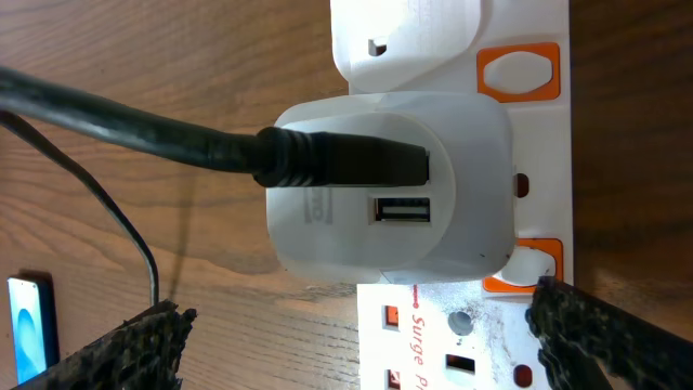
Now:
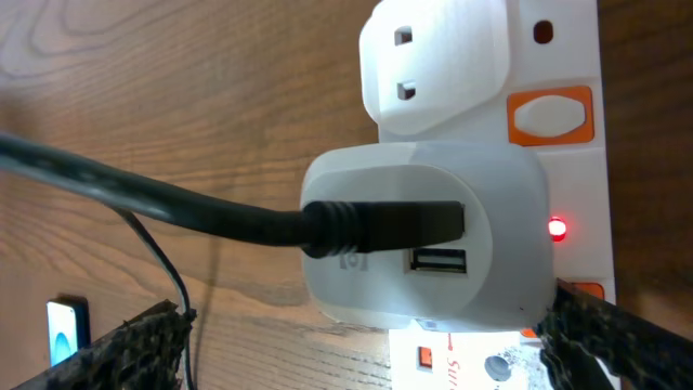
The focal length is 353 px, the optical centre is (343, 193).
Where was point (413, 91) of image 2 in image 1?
[384, 47]
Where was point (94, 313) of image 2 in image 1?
[59, 289]
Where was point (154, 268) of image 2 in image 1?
[121, 240]
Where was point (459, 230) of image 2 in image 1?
[424, 177]
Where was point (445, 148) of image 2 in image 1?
[412, 97]
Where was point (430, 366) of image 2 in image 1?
[396, 325]
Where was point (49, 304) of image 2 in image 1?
[10, 281]
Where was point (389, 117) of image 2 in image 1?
[359, 74]
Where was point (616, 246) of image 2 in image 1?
[577, 206]
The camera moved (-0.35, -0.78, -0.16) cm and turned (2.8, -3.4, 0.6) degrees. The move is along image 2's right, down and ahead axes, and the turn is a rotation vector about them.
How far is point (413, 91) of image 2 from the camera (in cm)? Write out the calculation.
In image 1: (384, 47)
Lens distortion: small
With the camera's turn undone = (384, 47) rotated by (-2.8, 3.4, -0.6) degrees = (403, 65)
Shift in y = 65 - 91 = -26 px
Pixels from centre = 65 - 193 = -128 px
Depth = (focal length · move down - pixels from centre · move ahead) / shift = (353 · (-0.78) - (-128) · (-0.16)) / (-26) = (-275.34 - 20.48) / (-26) = -295.82 / (-26) = 11.4 cm
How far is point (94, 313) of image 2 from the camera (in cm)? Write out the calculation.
In image 1: (59, 289)
Lens distortion: small
With the camera's turn undone = (59, 289) rotated by (-2.8, 3.4, -0.6) degrees = (89, 306)
Shift in y = 306 - 313 = -7 px, too small to triangulate
Depth by eye ≈ 30.8 cm
